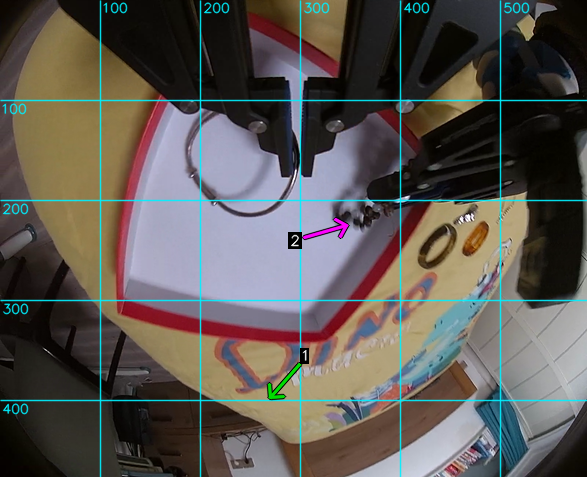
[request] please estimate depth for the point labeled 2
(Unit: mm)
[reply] 202 millimetres.
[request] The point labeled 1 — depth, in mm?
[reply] 403 millimetres.
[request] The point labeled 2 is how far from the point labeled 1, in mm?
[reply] 444 millimetres.
